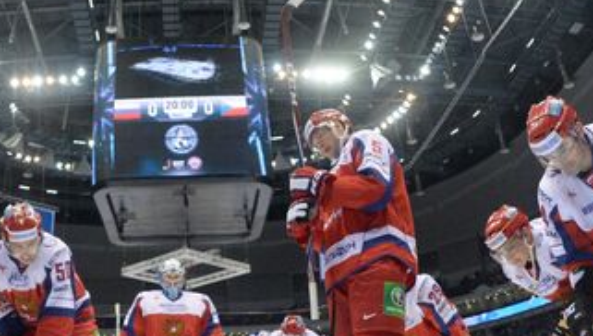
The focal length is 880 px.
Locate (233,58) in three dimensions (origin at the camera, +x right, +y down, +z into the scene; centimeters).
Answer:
(-68, -117, 946)

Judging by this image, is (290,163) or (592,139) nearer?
(592,139)

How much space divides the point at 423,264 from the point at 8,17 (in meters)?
13.7

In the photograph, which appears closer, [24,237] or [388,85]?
[24,237]

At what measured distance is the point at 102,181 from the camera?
29.6ft

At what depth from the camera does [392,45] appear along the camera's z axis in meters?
14.8

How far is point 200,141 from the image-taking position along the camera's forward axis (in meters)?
8.79

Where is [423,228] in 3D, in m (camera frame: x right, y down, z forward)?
(3.26, 1.57, 23.29)

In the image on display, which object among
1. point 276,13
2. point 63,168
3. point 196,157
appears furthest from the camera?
point 63,168

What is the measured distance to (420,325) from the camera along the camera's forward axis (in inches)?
225

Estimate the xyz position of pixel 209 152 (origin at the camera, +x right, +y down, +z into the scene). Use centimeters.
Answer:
(-87, -16, 877)

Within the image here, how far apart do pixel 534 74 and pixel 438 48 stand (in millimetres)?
2665

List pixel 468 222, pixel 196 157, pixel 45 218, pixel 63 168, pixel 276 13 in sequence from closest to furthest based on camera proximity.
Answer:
pixel 196 157
pixel 45 218
pixel 276 13
pixel 63 168
pixel 468 222

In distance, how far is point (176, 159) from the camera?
872cm

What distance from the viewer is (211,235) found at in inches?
457

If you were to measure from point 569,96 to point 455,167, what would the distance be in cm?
545

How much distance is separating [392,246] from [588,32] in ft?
43.7

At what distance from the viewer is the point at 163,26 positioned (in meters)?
14.1

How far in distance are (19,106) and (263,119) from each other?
8659mm

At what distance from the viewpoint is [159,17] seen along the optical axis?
47.3 ft

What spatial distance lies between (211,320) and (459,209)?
16923 mm

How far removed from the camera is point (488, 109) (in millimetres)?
18284

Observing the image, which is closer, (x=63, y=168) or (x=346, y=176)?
(x=346, y=176)
